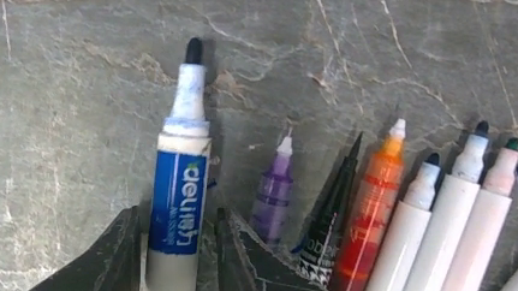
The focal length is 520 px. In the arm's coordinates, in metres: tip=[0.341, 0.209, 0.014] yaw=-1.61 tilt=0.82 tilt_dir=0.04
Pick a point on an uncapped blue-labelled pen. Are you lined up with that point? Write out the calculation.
Uncapped blue-labelled pen: at (178, 189)
Spot straight below the gripper: (179, 218)
Error right in the picture ≈ 0.002 m
Error up in the picture ≈ 0.010 m
Picture right, in the arm's axes = (cos(yaw), sin(yaw)) = (cos(-1.61), sin(-1.61)) = (-0.039, -0.999)
Picture up, in the arm's axes = (-sin(yaw), cos(yaw)) = (0.999, -0.039)
Move = error right × picture right + error up × picture up = 0.002 × (-0.039, -0.999) + 0.010 × (0.999, -0.039) = (0.010, -0.002) m
New position = tip + move = (0.341, 0.209) + (0.010, -0.002) = (0.351, 0.207) m
Distance to move = √(0.010² + (-0.002)²) = 0.010 m
Lined up (within 0.02 m)? 0.010 < 0.02, so yes
